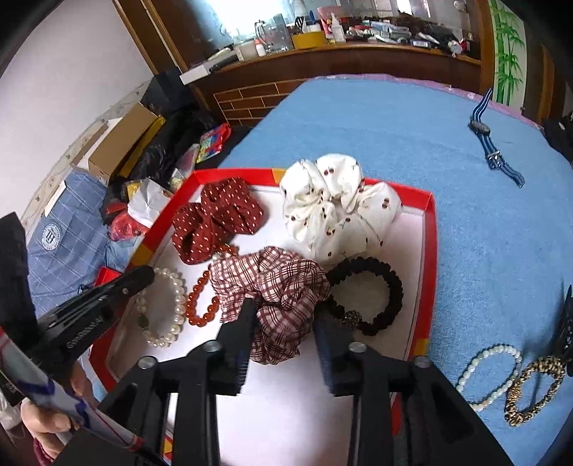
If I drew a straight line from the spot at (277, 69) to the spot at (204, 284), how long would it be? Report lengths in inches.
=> 29.9
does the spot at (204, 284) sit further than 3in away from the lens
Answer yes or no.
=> Yes
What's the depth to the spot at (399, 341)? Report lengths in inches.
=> 4.7
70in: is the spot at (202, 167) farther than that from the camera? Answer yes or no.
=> No
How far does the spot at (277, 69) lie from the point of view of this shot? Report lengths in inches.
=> 24.3
